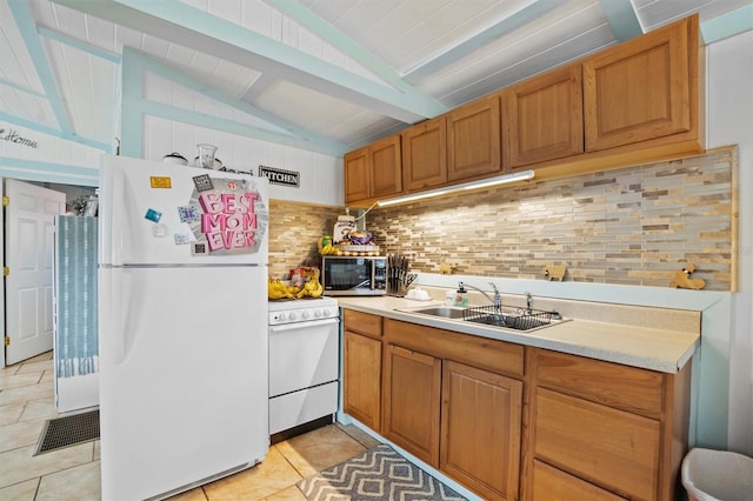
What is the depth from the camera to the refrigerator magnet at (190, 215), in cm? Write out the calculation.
Edges: (178, 214), (200, 214)
Physical span parallel to the image plane ≈ 11.2 cm
Apparent span = 200 − 178 = 22 px
Focal length ≈ 360 px
Distance = focal length × physical span ÷ apparent span = 360 × 11.2 ÷ 22 = 183.3 cm
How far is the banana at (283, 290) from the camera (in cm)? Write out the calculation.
Edges: (267, 289), (299, 289)
Physical span parallel to the image plane ≈ 22.5 cm
Apparent span = 299 − 267 = 32 px
Distance = focal length × physical span ÷ apparent span = 360 × 22.5 ÷ 32 = 253.1 cm
